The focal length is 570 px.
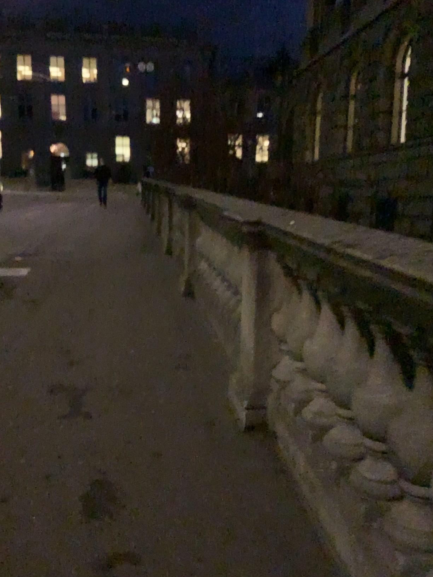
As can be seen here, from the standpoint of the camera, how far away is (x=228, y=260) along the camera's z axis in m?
4.69

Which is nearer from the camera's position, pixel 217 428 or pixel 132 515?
pixel 132 515

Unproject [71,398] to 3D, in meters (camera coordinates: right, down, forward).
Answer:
(-0.82, 0.62, 3.21)

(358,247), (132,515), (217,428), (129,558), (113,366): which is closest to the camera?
(358,247)

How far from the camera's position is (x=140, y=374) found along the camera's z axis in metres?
3.59

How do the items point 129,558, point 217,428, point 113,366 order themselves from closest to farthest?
point 129,558 → point 217,428 → point 113,366

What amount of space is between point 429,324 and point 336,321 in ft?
2.88

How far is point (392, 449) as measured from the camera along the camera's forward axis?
154 cm

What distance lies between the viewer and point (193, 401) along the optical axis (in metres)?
3.20

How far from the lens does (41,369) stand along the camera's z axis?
144 inches

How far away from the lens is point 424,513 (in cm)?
154

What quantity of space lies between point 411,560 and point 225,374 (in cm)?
215

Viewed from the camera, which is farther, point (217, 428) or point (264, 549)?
point (217, 428)

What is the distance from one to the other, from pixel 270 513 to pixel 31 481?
100cm

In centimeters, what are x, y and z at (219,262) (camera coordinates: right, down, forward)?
(3, -21, 481)

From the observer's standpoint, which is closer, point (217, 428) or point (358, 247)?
point (358, 247)

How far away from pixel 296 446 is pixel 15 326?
2.99m

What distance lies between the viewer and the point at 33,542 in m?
1.98

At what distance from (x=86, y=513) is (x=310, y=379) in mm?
1058

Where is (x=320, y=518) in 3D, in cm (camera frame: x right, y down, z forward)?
(37, 81, 201)

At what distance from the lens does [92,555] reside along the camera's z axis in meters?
1.91

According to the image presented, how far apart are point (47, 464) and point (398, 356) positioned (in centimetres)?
163

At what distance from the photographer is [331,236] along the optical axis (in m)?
1.89
